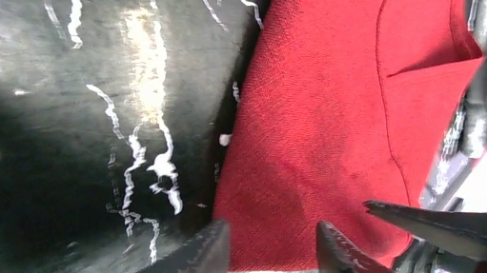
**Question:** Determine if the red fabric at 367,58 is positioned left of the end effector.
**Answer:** no

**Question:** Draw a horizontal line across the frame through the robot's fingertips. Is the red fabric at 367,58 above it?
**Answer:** yes

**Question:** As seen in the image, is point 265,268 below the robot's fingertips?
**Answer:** yes

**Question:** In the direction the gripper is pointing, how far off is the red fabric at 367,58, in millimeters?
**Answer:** ~111 millimeters

